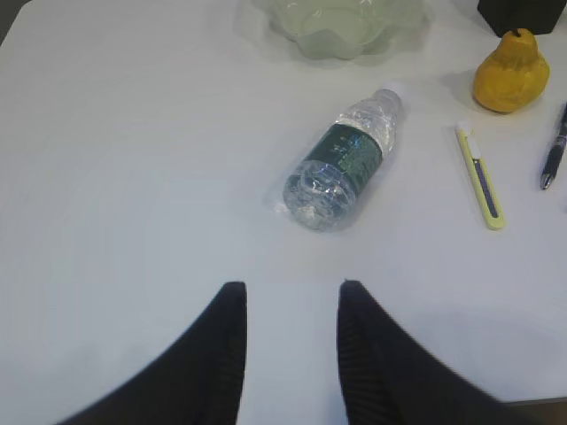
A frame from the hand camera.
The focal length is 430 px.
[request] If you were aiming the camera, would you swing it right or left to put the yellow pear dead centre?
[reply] Right.
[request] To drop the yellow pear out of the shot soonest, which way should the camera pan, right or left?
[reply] Left.
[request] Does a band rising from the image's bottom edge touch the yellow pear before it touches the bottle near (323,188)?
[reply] No.
